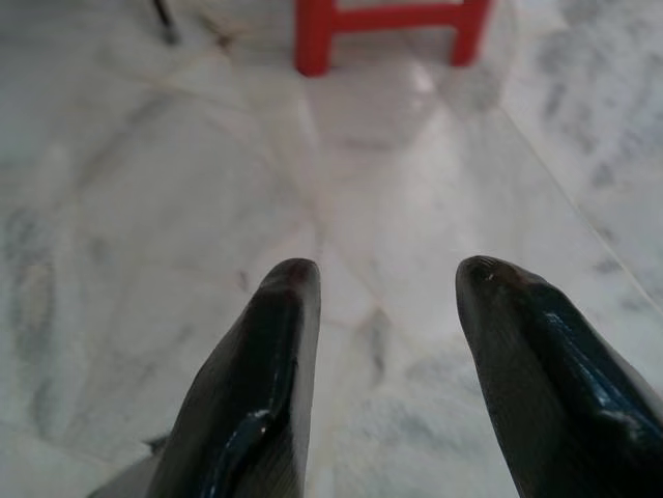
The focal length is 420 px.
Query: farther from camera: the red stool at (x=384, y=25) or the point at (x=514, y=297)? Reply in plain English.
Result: Given the red stool at (x=384, y=25) and the point at (x=514, y=297), the farther one from the lens is the red stool at (x=384, y=25).
